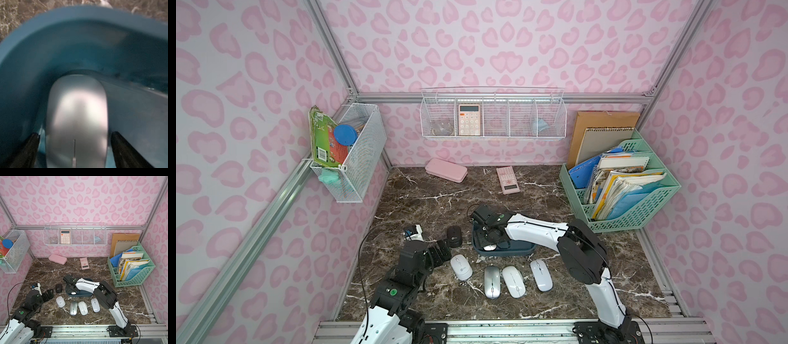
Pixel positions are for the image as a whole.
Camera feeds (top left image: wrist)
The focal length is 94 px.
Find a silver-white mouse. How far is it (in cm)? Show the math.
Location: (76, 107)
Endpoints: (45, 121), (108, 121)
Span in pixels = 108 - 45 = 63 px
Real span ≈ 5.2 cm
Depth = focal length * real span / span in pixels = 94 * 5.2 / 63 = 7.8 cm
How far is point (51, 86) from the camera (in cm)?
9.2
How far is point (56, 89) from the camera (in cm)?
8.1
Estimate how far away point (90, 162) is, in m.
0.077
